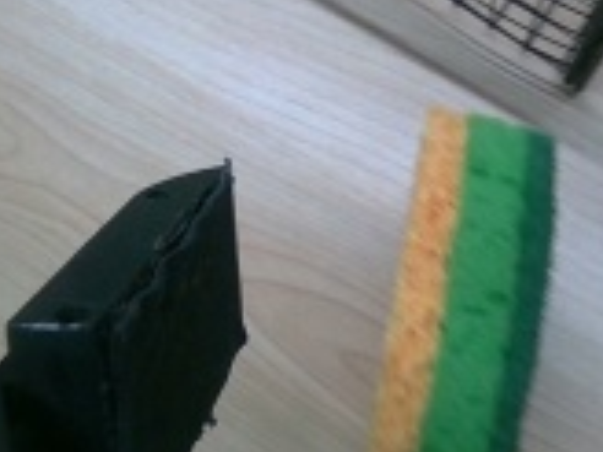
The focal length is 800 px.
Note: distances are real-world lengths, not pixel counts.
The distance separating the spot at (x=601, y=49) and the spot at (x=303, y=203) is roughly 4 inches.
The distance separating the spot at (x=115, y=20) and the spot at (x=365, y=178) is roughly 4 inches.
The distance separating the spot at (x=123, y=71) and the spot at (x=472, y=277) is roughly 6 inches.
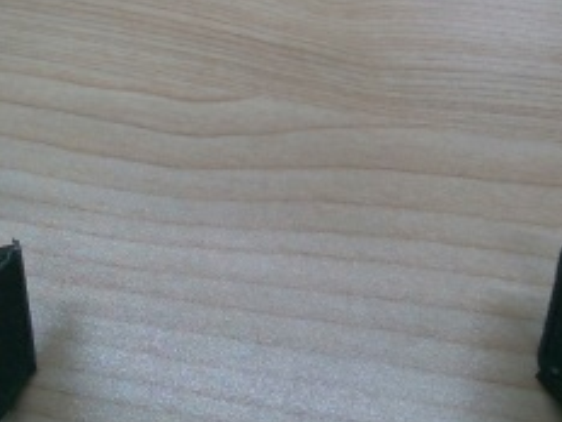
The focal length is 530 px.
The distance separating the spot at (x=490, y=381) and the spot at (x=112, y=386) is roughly 3 inches.
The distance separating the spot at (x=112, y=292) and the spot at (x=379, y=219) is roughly 2 inches.
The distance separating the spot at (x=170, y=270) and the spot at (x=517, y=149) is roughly 3 inches.
